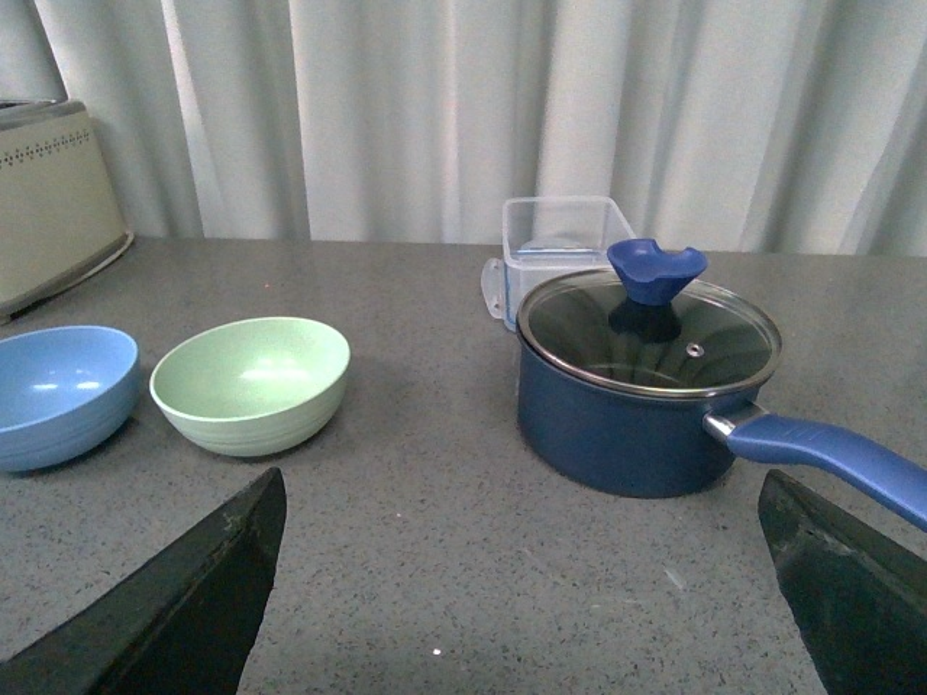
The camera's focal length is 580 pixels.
Moving straight along its axis, the tool tip reaches the level of the green bowl at (249,387) after 30.6 centimetres.
Relative to my fingers, the green bowl at (249,387) is on my left.
